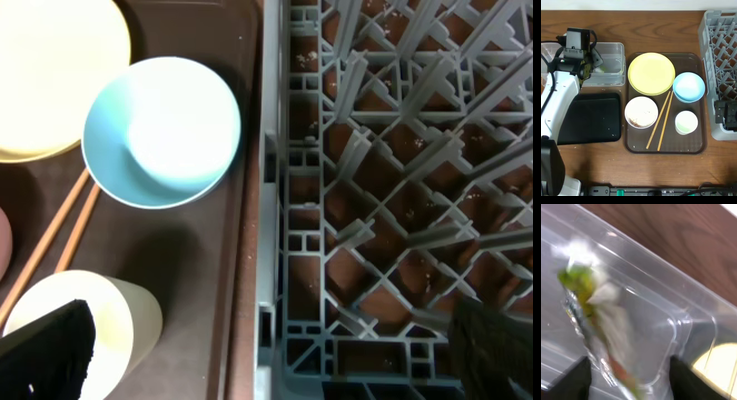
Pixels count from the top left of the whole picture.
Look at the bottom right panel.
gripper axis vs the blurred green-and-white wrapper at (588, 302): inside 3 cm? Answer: no
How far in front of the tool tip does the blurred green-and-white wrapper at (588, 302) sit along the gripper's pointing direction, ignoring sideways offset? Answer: 13.1 cm forward.
